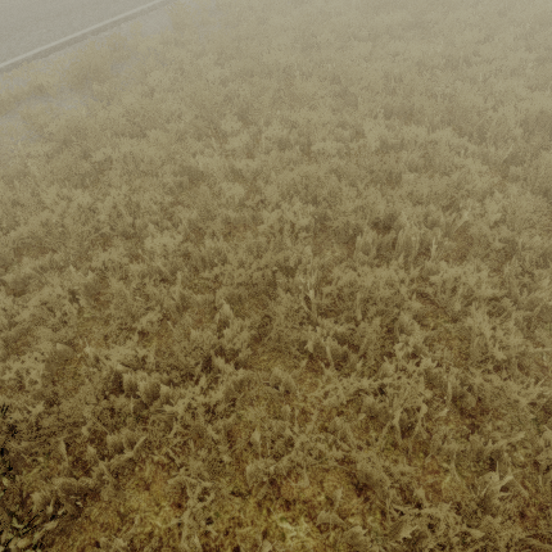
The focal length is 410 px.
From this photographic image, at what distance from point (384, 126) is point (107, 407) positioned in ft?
18.6

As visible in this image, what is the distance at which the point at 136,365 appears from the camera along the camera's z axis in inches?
164

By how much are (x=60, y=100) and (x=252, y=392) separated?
7.50 m

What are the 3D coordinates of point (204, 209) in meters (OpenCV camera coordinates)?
(-1.01, -0.93, 5.57)

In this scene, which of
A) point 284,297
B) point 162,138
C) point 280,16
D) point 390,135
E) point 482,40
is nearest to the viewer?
point 284,297

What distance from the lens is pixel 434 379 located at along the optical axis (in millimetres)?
4125

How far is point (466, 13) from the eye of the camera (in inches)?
341

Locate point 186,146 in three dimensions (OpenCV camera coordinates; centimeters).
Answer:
(-141, -202, 612)

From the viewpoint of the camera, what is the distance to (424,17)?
9368 millimetres

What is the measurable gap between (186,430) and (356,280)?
2.14 m

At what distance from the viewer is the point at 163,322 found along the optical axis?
4.64 meters

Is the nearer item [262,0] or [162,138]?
[162,138]

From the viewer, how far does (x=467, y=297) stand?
178 inches

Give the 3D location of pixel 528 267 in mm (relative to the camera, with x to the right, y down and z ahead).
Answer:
(2603, -121, 4640)

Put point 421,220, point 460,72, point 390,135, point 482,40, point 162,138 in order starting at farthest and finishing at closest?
point 482,40 → point 460,72 → point 390,135 → point 162,138 → point 421,220

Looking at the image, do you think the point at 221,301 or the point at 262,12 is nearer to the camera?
the point at 221,301

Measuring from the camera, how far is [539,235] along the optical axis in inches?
211

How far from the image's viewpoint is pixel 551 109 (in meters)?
6.14

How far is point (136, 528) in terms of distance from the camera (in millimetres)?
3413

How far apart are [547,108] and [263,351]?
17.9 ft

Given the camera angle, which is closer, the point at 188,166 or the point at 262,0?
the point at 188,166

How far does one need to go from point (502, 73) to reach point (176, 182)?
6291 millimetres

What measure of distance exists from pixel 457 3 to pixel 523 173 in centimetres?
679
